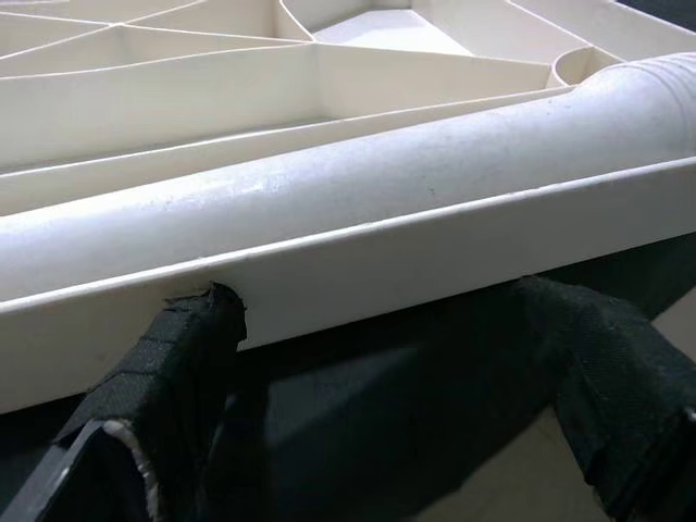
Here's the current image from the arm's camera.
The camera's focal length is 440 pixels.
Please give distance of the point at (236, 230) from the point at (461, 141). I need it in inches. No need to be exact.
Estimated: 2 in.
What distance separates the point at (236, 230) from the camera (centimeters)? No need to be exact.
It's roughly 10 cm from the lens.
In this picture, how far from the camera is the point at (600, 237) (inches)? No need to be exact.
Around 5 in.
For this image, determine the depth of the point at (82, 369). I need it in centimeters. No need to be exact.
10 cm.
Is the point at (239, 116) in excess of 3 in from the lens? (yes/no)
yes
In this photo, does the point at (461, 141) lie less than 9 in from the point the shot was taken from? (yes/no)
yes
